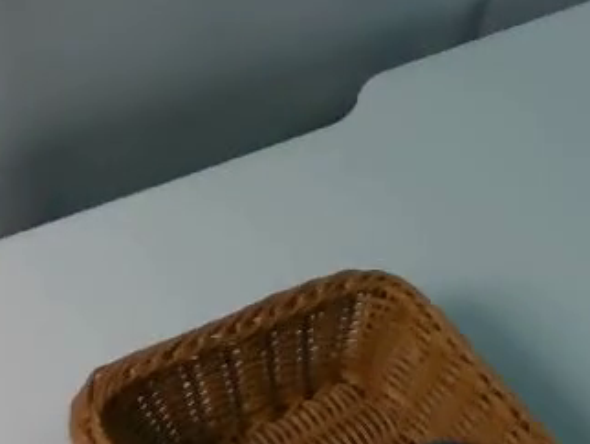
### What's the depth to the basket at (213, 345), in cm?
It's about 54.7 cm away.

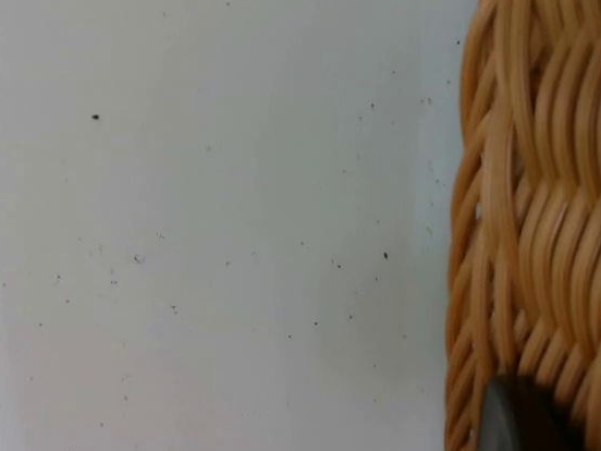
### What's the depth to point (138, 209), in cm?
It's about 20.2 cm away.

